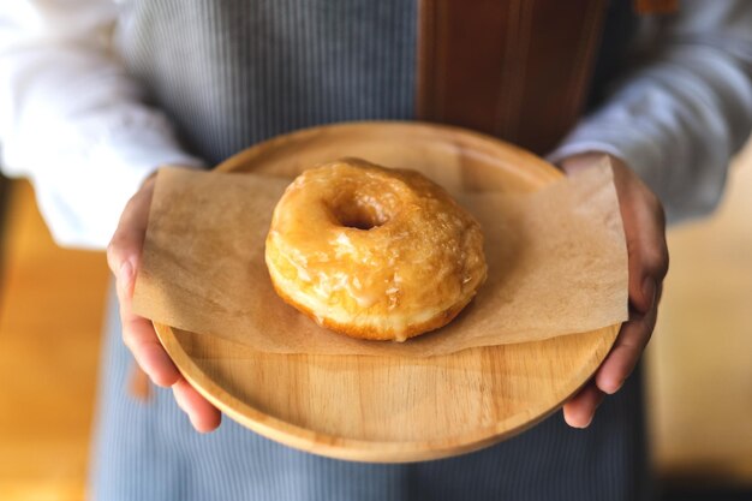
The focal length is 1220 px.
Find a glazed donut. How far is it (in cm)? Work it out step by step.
Pixel: (374, 250)
Edge pixels: (270, 226), (484, 276)
Size in pixels = √((484 − 270)² + (276 − 226)²) = 220 px
Physical size ≈ 9.6 cm
Distance from the camera = focal length × physical size / size in pixels = 1220 × 9.6 / 220 = 53.2 cm
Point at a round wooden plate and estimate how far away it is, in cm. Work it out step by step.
Pixel: (394, 386)
Edge pixels: (300, 447), (531, 155)
Size in pixels = √((531 − 300)² + (447 − 155)²) = 372 px
Physical size ≈ 15.6 cm
Distance from the camera = focal length × physical size / size in pixels = 1220 × 15.6 / 372 = 51.2 cm
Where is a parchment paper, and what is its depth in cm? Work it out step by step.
Pixel: (512, 305)
Edge pixels: (141, 266), (624, 266)
Size in pixels = 624 − 141 = 483 px
Physical size ≈ 21.8 cm
Distance from the camera = focal length × physical size / size in pixels = 1220 × 21.8 / 483 = 55.1 cm
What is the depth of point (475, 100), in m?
0.618
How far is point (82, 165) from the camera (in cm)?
62.1
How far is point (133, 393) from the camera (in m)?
0.657
